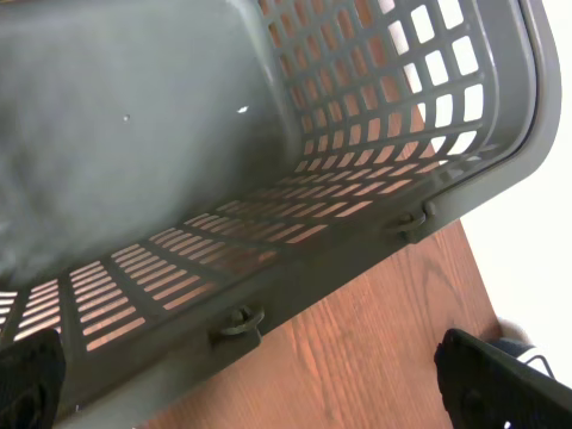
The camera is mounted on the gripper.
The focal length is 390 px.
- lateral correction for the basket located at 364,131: Right.
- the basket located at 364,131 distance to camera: 37.7 cm.
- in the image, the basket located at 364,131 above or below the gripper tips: Above.
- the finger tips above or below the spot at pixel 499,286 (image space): Below.
